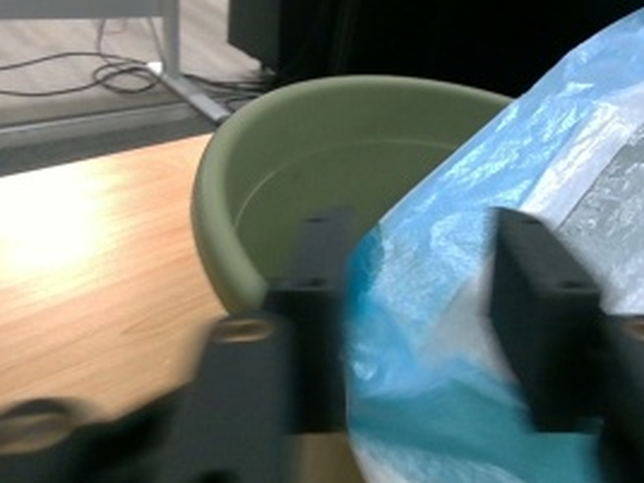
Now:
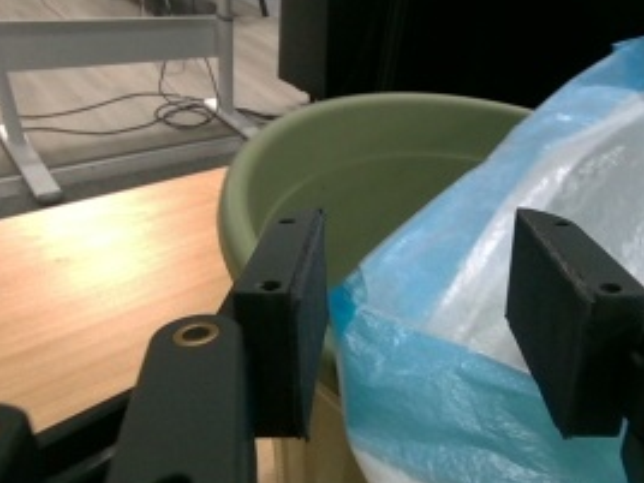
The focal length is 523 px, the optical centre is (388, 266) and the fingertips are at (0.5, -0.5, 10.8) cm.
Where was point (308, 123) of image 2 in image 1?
[285, 106]
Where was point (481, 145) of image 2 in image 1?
[460, 134]
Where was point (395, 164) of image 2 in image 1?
[371, 151]
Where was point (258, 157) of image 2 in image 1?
[234, 141]
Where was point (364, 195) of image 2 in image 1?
[339, 182]
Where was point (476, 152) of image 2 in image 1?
[455, 141]
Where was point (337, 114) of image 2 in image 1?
[314, 96]
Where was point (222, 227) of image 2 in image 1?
[196, 214]
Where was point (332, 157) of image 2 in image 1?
[308, 142]
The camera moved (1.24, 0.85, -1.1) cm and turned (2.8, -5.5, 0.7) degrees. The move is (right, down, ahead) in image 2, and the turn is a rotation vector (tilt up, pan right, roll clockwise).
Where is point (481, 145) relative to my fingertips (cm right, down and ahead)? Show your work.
In image 1: (460, 134)
Lens distortion: small
Corrected for the turn = (460, 134) rotated by (-2.8, 5.5, -0.7) degrees = (509, 158)
Disparity in x = 509 - 481 = 28 px
Pixels from centre = 509 - 388 = 121 px
Depth = (focal length * move right - pixels from centre * move ahead) / disparity = (523 * 1.24 - 121 * (-1.1)) / 28 = (648.52 - (-133.1)) / 28 = 781.62 / 28 = 27.9 cm
Right of the camera = (x - centre x) * depth / focal length = (481 - 388) * 27.9 / 523 = 5.0 cm
Down from the camera = (y - centre y) * depth / focal length = (145 - 266) * 27.9 / 523 = -6.5 cm
Offset = (right, down, depth) - fingertips = (5.0, -6.5, 27.9) - (0.5, -0.5, 10.8) = (4.5, -6.0, 17.1) cm
Between the fingers? no
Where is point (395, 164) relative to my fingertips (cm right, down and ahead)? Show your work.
In image 1: (371, 151)
Lens distortion: small
Corrected for the turn = (371, 151) rotated by (-2.8, 5.5, -0.7) degrees = (420, 177)
Disparity in x = 420 - 395 = 25 px
Pixels from centre = 420 - 388 = 32 px
Depth = (focal length * move right - pixels from centre * move ahead) / disparity = (523 * 1.24 - 32 * (-1.1)) / 25 = (648.52 - (-35.2)) / 25 = 683.72 / 25 = 27.3 cm
Right of the camera = (x - centre x) * depth / focal length = (395 - 388) * 27.3 / 523 = 0.4 cm
Down from the camera = (y - centre y) * depth / focal length = (164 - 266) * 27.3 / 523 = -5.3 cm
Offset = (right, down, depth) - fingertips = (0.4, -5.3, 27.3) - (0.5, -0.5, 10.8) = (-0.1, -4.8, 16.5) cm
Between the fingers? no
